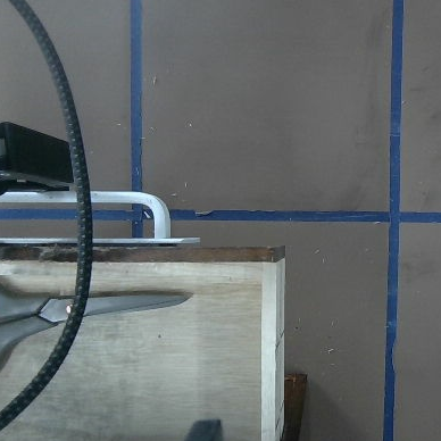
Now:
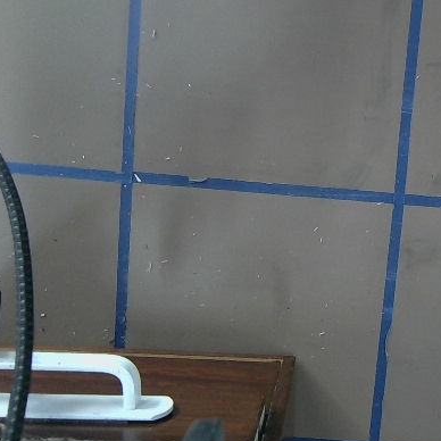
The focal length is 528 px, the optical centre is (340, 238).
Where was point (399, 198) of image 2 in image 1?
[394, 216]
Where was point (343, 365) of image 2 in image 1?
[353, 379]
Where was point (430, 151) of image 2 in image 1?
[420, 170]
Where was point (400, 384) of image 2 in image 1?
[409, 394]
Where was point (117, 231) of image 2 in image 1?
hidden
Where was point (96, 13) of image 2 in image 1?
[99, 65]
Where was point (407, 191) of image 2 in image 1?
[401, 209]
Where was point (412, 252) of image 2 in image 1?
[410, 267]
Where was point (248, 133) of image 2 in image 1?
[248, 166]
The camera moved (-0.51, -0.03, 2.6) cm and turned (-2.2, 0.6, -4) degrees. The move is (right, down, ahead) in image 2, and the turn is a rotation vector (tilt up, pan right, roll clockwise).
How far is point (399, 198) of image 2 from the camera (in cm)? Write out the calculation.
Same point in image 1: (394, 216)
Lens distortion: small
Corrected for the turn = (394, 216) rotated by (2.2, -0.6, 4) degrees = (391, 199)
Shift in x = 391 − 399 = -8 px, too small to triangulate
Estimated depth ≈ 47.9 cm
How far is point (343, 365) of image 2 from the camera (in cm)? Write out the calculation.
Same point in image 1: (353, 379)
Lens distortion: small
Corrected for the turn = (353, 379) rotated by (2.2, -0.6, 4) degrees = (338, 358)
Shift in y = 358 − 365 = -7 px, too small to triangulate
Estimated depth ≈ 49.7 cm
